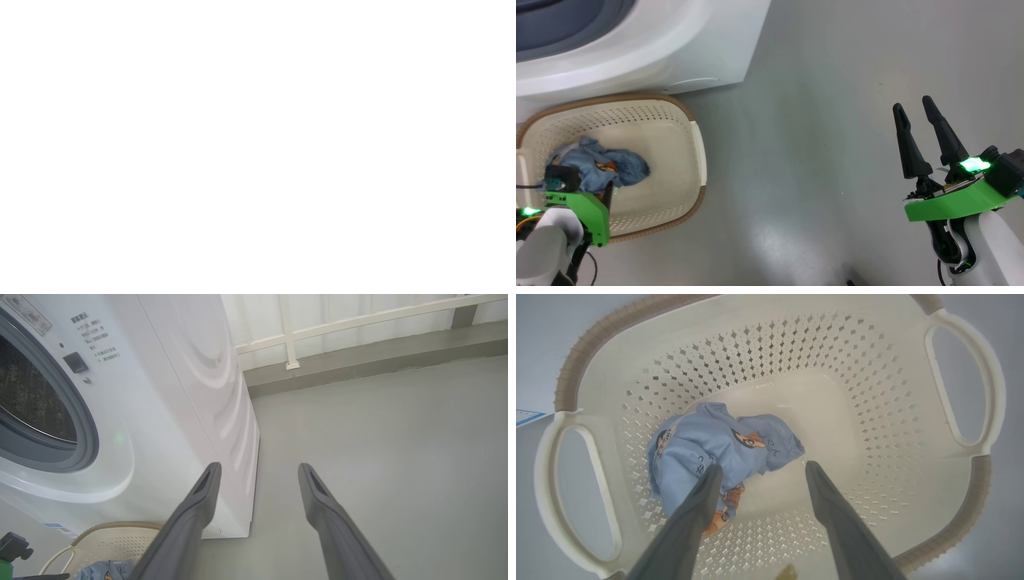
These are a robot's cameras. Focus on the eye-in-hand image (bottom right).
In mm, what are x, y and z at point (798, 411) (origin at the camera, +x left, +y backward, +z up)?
(-43, -292, 52)

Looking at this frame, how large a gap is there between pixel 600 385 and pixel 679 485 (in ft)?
0.336

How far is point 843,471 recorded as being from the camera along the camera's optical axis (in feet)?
0.918

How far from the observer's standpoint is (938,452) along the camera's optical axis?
16.9 cm

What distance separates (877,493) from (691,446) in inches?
8.04

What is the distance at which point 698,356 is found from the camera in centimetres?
19.4

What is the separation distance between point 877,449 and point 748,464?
6.55 inches

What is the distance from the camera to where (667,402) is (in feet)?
0.739

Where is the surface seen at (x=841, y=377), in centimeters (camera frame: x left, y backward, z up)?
(-9.7, -26.3, 9.5)

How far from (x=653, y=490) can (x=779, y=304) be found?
207 millimetres

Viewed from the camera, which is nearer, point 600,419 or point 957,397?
point 600,419

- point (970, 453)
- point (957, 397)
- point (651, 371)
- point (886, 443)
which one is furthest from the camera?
point (957, 397)

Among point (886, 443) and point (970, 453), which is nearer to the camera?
point (970, 453)

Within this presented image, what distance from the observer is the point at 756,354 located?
221mm

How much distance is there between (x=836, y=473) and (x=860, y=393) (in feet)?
0.374

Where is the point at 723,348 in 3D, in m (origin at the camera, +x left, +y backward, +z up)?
(0.047, -0.197, 0.100)

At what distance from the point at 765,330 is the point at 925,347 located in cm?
14.2

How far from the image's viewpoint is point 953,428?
153 millimetres

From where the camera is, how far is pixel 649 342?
0.520ft

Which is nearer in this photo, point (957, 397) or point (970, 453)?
point (970, 453)

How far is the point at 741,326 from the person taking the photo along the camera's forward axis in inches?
6.98

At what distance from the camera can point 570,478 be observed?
27.0 cm

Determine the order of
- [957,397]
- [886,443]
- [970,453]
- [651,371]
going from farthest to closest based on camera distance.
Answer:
[957,397] > [886,443] > [651,371] > [970,453]
